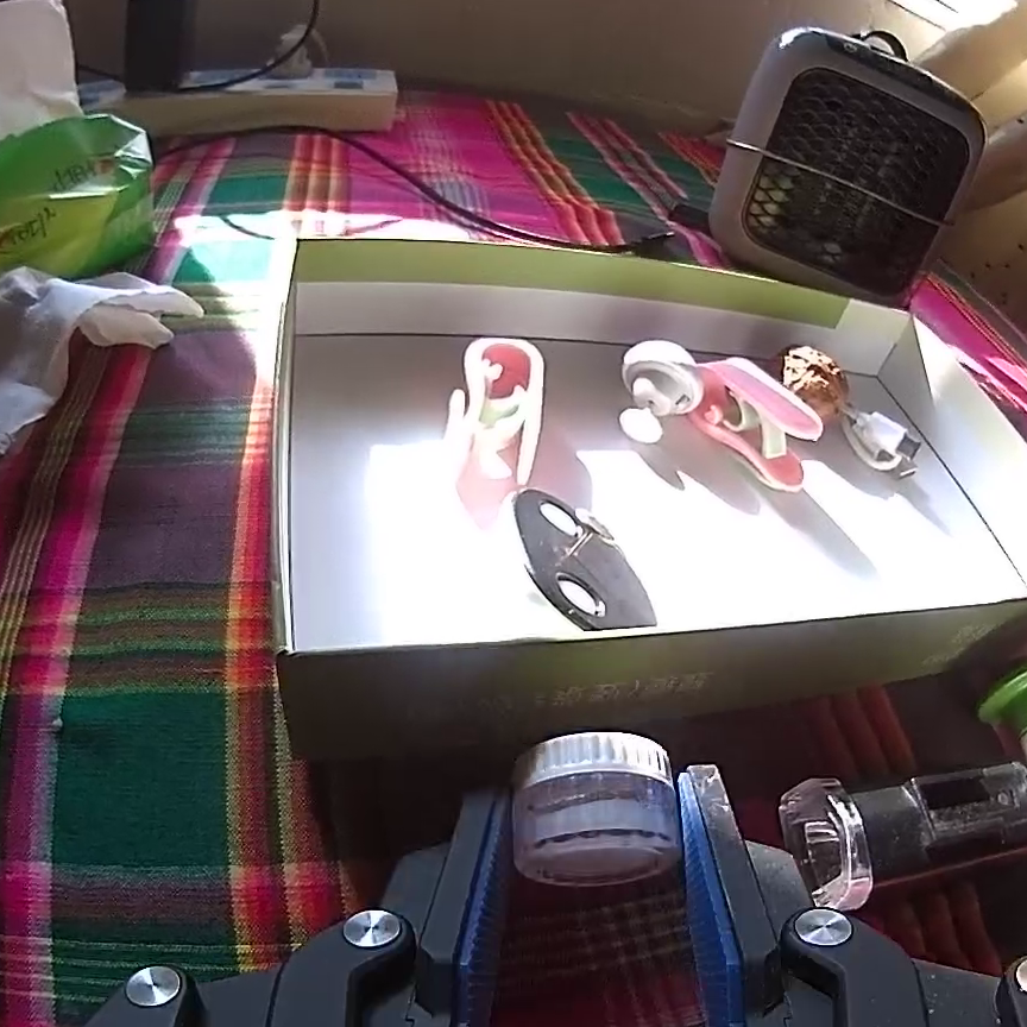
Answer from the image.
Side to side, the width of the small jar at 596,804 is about 1 in.
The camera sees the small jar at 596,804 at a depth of 4 in.
